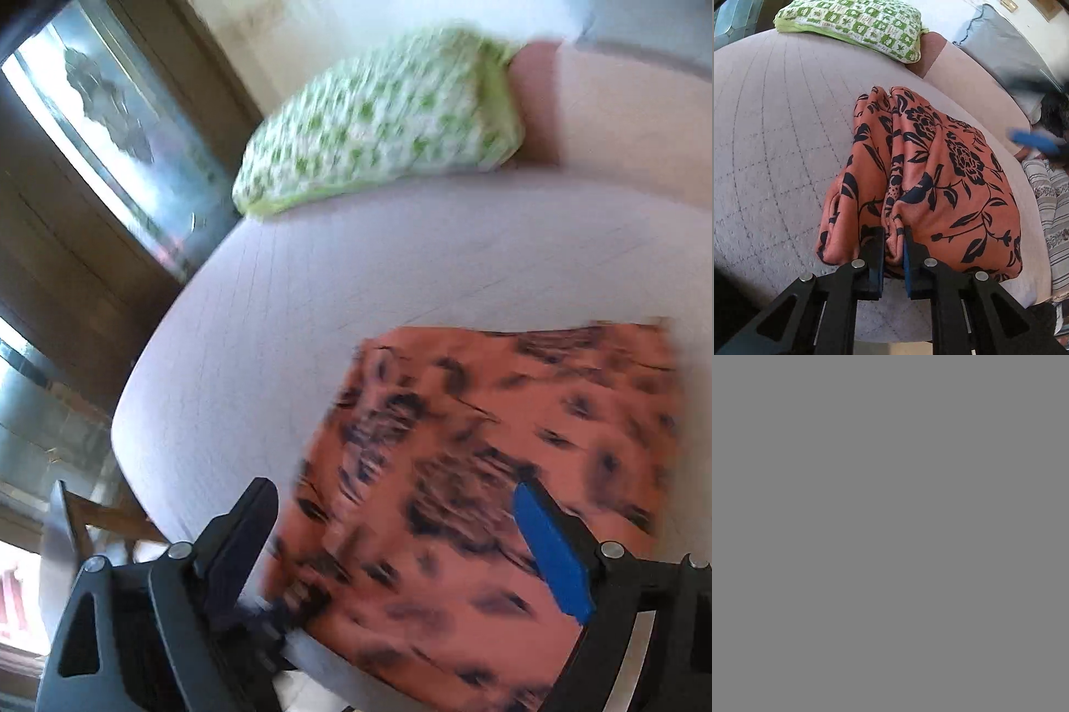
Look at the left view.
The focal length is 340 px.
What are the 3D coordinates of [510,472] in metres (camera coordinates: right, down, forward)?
(0.095, 0.072, 0.184)

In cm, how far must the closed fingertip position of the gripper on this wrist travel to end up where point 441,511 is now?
9.2

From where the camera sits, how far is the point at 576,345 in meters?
0.22

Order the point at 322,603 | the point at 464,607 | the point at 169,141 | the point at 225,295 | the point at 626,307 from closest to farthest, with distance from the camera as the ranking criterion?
the point at 464,607, the point at 322,603, the point at 626,307, the point at 225,295, the point at 169,141

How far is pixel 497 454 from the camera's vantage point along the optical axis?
195 millimetres

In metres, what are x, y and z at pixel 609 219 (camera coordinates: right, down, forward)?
(0.303, -0.178, 0.301)

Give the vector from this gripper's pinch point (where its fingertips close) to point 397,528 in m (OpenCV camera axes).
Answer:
(0.011, 0.064, 0.069)

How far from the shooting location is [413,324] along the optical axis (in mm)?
313

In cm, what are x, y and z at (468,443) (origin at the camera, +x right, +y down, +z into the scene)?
(7.4, 5.8, 20.8)

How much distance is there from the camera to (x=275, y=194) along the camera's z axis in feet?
1.60

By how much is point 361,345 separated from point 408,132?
285mm

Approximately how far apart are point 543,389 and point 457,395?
2.44 inches

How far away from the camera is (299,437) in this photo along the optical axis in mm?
290

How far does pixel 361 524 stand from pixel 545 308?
0.24 meters

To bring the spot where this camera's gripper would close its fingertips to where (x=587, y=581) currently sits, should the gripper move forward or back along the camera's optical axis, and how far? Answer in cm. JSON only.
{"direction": "back", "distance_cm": 7.6}

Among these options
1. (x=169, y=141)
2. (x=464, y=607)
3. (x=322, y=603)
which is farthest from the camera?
(x=169, y=141)

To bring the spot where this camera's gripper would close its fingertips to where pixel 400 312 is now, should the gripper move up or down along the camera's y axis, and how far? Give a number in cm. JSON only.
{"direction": "up", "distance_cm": 8.9}

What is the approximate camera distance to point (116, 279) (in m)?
0.80

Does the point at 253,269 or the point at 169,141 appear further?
the point at 169,141

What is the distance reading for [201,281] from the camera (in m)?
0.56

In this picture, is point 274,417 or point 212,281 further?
point 212,281

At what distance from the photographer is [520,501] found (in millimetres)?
94

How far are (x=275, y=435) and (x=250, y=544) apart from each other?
22.5 centimetres

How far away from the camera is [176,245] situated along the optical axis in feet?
3.04

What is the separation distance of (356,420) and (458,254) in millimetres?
219

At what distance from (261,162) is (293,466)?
46.9 centimetres

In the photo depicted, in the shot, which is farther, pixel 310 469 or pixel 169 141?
pixel 169 141
